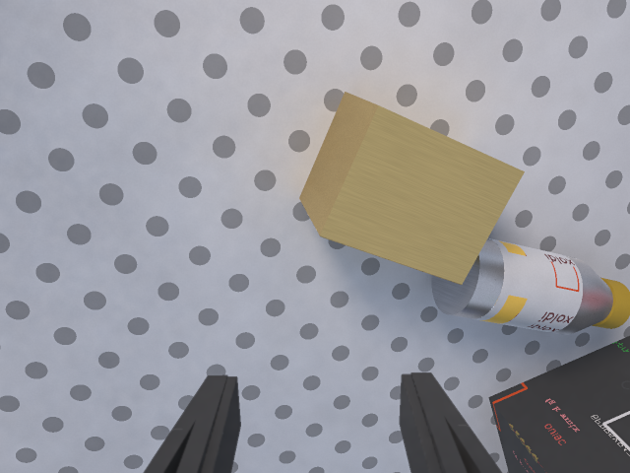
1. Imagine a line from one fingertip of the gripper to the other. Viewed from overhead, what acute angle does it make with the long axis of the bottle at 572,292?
17°
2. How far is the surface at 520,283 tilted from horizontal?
24°
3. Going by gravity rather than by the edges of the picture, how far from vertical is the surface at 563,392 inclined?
0°
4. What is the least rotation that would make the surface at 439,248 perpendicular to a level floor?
90°
